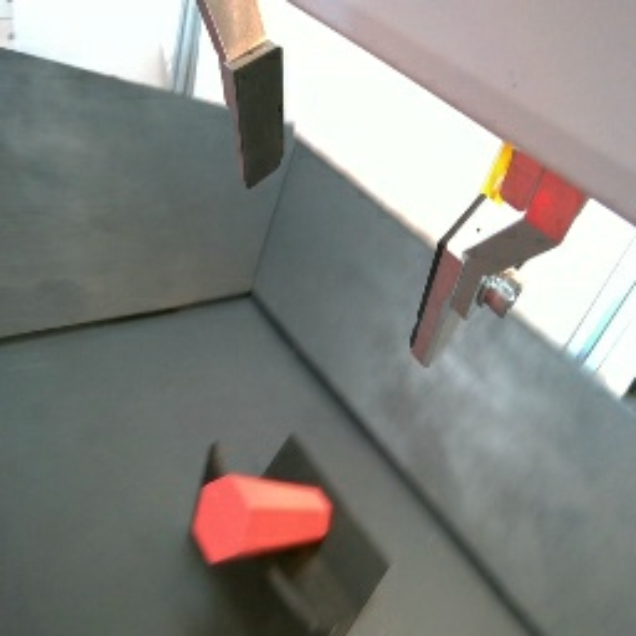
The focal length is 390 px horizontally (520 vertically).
The distance separating the point at [602, 309] and the bar at [257, 517] is roughly 18 in.
Along the camera's viewing axis, the bar at [257, 517] is 8 in out.
The point at [361, 190] has a depth from the camera of 23 in.
Depth-wise, of the point at [18, 294] and the point at [167, 68], the nearer is the point at [18, 294].
Between the point at [401, 137] and the point at [393, 445], the object deeper in the scene is the point at [401, 137].
Along the camera's viewing axis, the point at [336, 423] is 18 in out.
